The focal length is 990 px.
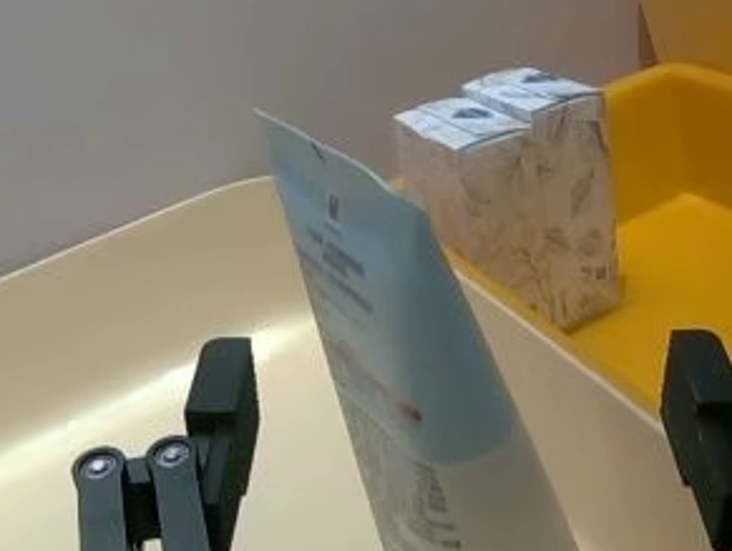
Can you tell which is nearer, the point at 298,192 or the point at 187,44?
the point at 298,192

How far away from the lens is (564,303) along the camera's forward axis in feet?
1.342

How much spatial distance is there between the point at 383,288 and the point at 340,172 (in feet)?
0.078

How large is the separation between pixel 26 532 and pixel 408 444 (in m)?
0.262

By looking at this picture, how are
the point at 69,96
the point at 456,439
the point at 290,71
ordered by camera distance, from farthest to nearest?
the point at 290,71
the point at 69,96
the point at 456,439

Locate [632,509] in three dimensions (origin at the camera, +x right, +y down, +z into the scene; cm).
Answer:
(7.5, 6.5, 27.9)

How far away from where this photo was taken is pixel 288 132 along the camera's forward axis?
0.212 metres

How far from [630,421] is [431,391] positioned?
3.33 inches

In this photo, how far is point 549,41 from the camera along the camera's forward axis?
0.508 meters

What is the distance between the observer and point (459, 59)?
49.4 cm

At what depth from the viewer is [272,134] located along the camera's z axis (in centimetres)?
22.6

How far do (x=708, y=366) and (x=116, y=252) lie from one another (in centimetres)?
34.0

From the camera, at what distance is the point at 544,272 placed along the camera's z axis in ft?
1.311

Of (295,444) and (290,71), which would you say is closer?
(295,444)

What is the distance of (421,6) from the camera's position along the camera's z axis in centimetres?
47.6

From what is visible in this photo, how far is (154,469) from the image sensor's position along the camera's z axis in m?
0.162

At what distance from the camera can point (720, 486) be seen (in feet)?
0.508

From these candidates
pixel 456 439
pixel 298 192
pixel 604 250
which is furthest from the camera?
pixel 604 250

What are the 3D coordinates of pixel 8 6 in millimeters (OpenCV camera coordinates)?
(-149, -113, 415)

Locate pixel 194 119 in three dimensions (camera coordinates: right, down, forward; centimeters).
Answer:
(-7.9, -7.3, 45.9)

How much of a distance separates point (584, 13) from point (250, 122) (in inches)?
7.37

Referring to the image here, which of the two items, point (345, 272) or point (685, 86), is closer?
point (345, 272)
